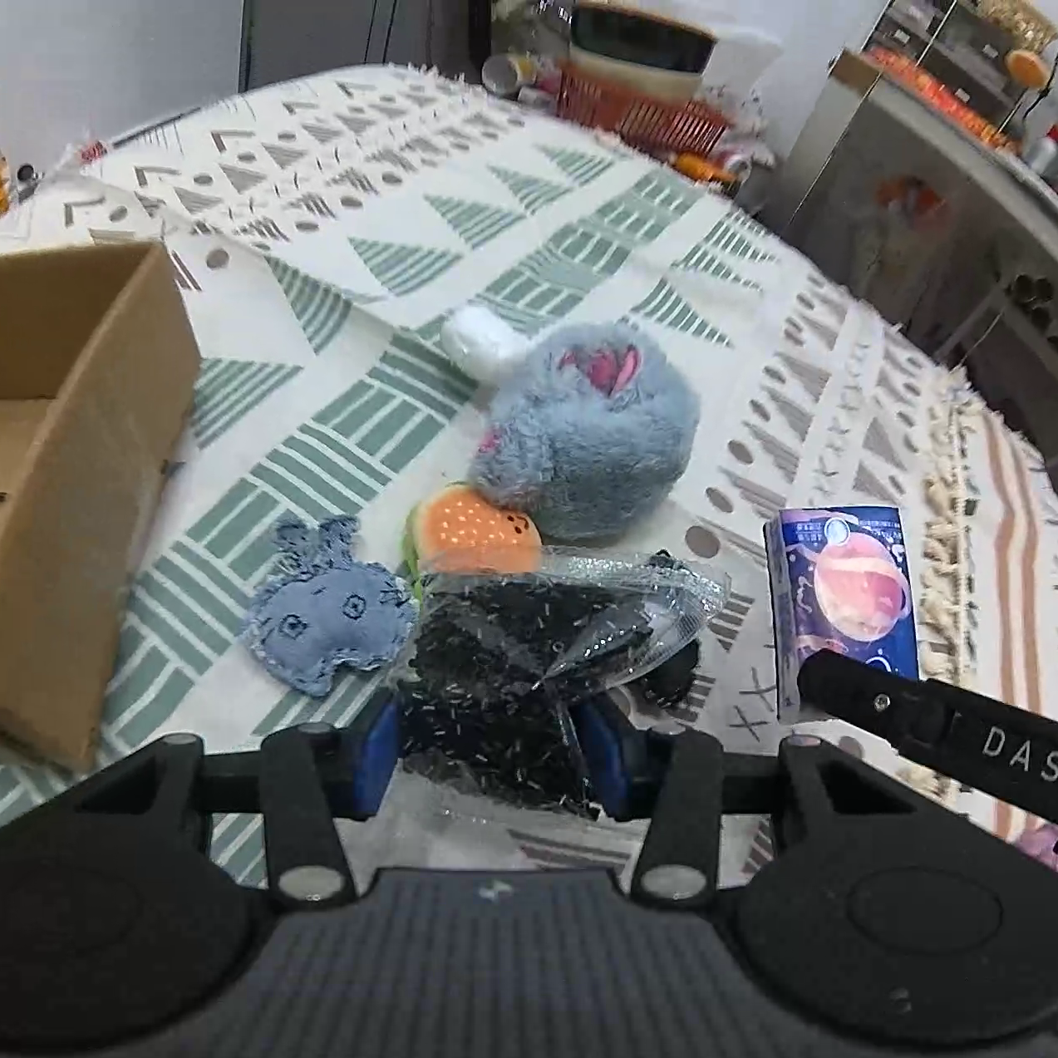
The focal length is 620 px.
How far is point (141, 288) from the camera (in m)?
0.20
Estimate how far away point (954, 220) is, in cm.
58.4
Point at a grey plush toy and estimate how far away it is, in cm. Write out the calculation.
Pixel: (593, 421)
Endpoints: (510, 378), (669, 488)
Apparent size = √((669 - 510)² + (488 - 378)²) = 193 px
Physical size ≈ 8.0 cm
Depth = focal length · physical size / apparent size = 620 · 8.0 / 193 = 25.7 cm
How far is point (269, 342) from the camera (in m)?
0.32
